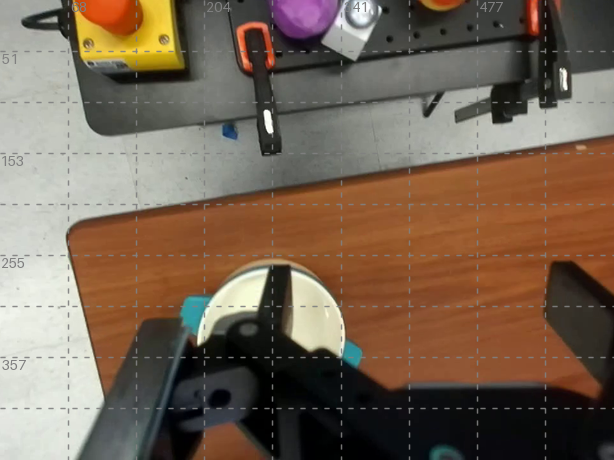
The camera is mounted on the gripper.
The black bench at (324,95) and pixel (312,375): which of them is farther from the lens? black bench at (324,95)
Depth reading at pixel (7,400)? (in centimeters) 119.6
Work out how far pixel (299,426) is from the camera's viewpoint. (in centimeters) 9.6
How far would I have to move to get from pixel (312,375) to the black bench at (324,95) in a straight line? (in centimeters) 38.6
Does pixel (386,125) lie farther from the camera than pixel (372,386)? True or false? true
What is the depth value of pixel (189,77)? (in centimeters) 43.5
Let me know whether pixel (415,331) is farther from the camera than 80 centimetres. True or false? false
